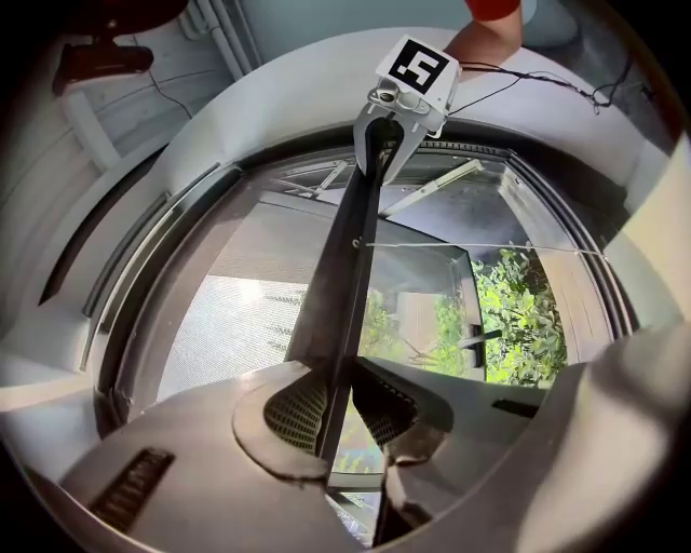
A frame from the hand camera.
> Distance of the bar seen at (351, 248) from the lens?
13.6 cm
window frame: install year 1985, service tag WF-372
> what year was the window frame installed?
The window frame was installed in 1985.
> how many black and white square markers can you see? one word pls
One
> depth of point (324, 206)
48.2 cm
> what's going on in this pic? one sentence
A fisheye view from a gripper holding a dark bar in front of a window with green leaves outside, while a second gripper with a marker on it grips the bar's far end.
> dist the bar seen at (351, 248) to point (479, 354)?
46.5 cm
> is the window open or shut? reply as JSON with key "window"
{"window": "open"}
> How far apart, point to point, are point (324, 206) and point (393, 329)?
40.6 cm
